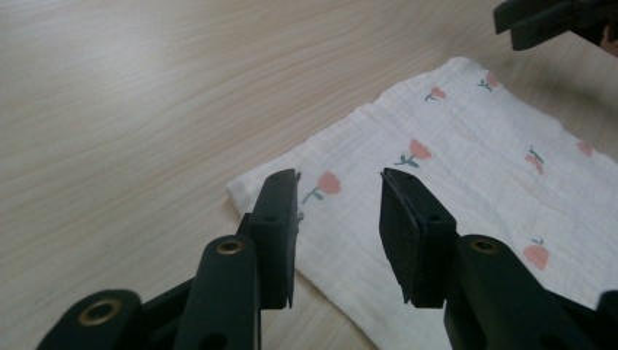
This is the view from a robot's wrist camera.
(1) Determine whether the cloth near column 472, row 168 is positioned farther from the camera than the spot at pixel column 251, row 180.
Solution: yes
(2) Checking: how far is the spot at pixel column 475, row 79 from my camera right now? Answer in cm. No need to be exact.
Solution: 31 centimetres
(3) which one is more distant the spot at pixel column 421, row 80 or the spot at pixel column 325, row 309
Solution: the spot at pixel column 421, row 80
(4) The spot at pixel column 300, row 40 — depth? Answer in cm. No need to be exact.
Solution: 28 centimetres
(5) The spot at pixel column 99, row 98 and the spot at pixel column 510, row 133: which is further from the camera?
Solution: the spot at pixel column 510, row 133
